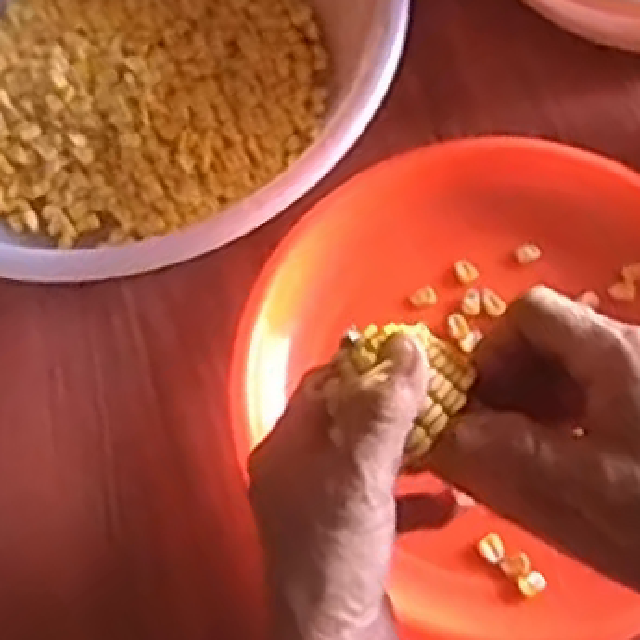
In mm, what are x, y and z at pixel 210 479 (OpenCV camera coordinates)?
(-51, 73, 532)

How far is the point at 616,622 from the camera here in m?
0.48

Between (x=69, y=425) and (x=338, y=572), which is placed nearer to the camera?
(x=338, y=572)

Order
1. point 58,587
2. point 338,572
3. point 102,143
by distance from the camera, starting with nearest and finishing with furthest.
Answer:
1. point 338,572
2. point 58,587
3. point 102,143

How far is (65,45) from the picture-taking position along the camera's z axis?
59.8 cm

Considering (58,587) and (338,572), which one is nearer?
(338,572)

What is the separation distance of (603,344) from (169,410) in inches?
9.36

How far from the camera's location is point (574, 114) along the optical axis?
575 millimetres

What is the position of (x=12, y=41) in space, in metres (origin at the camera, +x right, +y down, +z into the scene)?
(-0.169, -0.153, 0.606)

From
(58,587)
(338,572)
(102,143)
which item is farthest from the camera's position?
(102,143)

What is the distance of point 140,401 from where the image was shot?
54.7cm

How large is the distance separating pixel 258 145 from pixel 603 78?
0.19 m

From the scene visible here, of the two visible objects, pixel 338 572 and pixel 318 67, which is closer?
pixel 338 572

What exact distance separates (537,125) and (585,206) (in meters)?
0.06

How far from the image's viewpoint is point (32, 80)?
1.936ft

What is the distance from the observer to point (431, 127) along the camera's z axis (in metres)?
0.58

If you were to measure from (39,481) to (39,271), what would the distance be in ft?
0.35

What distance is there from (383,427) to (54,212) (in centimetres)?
26.7

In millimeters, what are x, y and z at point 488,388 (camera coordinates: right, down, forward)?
(63, 25, 418)

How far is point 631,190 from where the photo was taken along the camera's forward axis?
524mm

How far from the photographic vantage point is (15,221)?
0.58m

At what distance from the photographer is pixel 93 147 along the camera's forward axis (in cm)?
57.7

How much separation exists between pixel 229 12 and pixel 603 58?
205 millimetres
